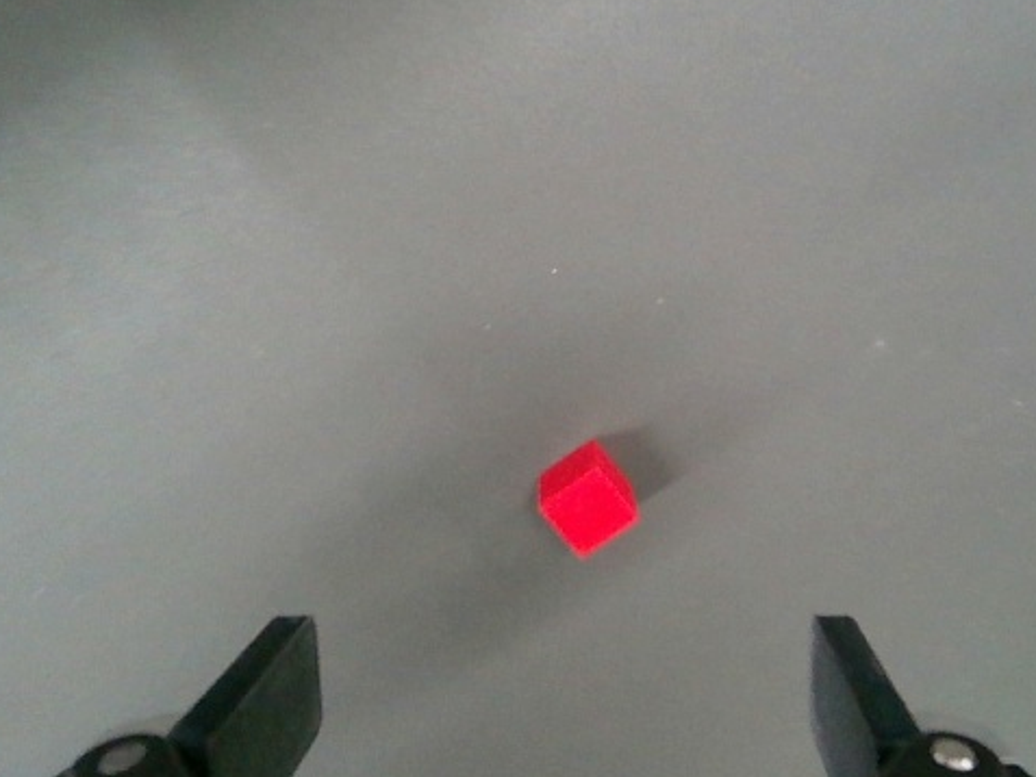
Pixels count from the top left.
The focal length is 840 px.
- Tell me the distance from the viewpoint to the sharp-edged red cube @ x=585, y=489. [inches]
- 16 in from the camera.
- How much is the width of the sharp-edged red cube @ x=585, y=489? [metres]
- Just about 0.04 m.
